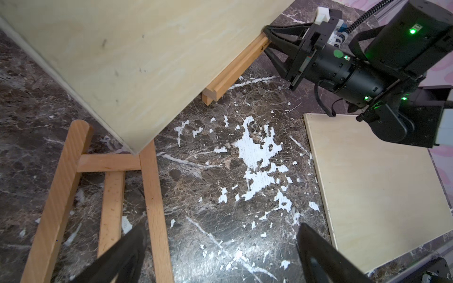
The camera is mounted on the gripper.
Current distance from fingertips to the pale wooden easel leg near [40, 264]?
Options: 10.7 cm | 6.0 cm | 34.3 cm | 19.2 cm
19.2 cm
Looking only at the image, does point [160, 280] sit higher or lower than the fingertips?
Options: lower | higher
lower
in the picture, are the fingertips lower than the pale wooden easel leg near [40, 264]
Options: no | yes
no
